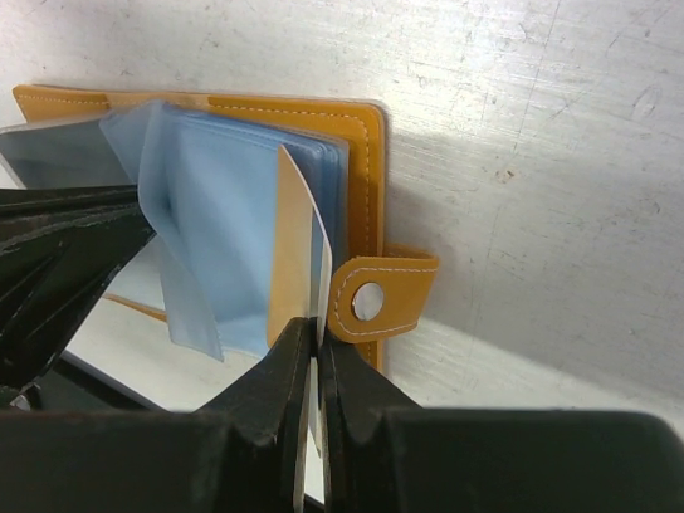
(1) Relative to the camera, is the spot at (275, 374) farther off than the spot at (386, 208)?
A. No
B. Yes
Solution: A. No
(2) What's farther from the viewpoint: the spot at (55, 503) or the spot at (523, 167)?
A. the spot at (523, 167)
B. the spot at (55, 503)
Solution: A. the spot at (523, 167)
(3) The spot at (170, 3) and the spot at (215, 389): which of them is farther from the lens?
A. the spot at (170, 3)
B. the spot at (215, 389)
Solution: B. the spot at (215, 389)
